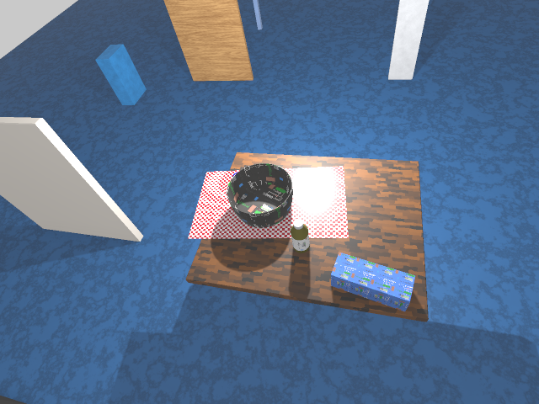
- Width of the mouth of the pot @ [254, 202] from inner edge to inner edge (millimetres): 230 mm
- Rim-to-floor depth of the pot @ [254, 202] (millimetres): 103 mm
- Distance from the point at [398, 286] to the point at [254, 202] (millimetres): 584 mm
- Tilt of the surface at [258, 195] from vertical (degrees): 90 deg
